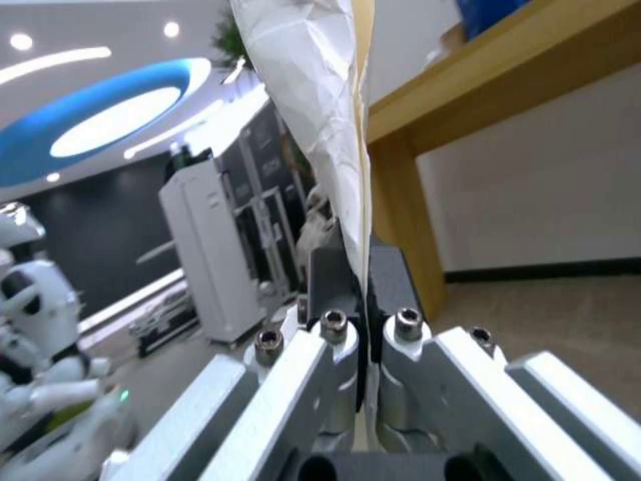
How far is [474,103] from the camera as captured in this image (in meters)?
1.380

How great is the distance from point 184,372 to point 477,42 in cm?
234.6

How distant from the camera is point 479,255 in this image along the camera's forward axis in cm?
163.0

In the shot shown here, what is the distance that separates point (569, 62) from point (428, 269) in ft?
2.625

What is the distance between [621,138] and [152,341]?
375.3 centimetres

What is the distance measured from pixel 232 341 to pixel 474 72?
6.660ft

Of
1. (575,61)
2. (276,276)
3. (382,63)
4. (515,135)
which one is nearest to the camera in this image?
(575,61)

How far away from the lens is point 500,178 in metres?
1.474

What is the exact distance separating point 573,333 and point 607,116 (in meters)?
0.605

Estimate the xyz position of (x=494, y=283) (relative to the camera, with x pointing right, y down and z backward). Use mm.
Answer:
(830, 156, -1558)

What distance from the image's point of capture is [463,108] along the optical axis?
1412mm

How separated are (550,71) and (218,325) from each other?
225.5 cm

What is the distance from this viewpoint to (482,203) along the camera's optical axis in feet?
5.118

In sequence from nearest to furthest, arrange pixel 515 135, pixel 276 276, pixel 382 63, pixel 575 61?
1. pixel 575 61
2. pixel 515 135
3. pixel 382 63
4. pixel 276 276

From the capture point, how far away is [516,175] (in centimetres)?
142.4

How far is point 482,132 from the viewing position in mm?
1478

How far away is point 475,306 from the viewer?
146.0 centimetres

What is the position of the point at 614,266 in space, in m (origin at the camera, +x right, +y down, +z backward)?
(1.114, 0.076, -1.231)

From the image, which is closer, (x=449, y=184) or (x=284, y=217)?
(x=449, y=184)

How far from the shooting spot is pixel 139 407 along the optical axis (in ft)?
7.008

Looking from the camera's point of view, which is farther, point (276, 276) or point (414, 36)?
point (276, 276)

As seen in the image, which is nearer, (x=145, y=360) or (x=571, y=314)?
(x=571, y=314)

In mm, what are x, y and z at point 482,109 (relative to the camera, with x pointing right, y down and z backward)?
(680, -414, -1373)
